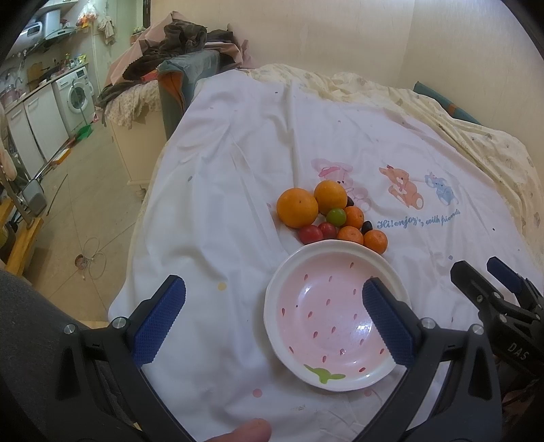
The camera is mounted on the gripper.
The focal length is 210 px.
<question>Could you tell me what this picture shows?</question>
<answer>A robot gripper's dark fingers reach over a cloth-covered table with a round dish and a group of colourful fruit, with a washing machine and piled clothes in the background.</answer>
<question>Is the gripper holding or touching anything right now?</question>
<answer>No, nothing</answer>
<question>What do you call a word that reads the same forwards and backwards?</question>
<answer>A palindrome</answer>
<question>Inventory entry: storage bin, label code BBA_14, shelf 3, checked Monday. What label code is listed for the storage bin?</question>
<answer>The storage bin's label code is BBA_14.</answer>
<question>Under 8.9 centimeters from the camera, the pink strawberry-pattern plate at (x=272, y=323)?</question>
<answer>no</answer>
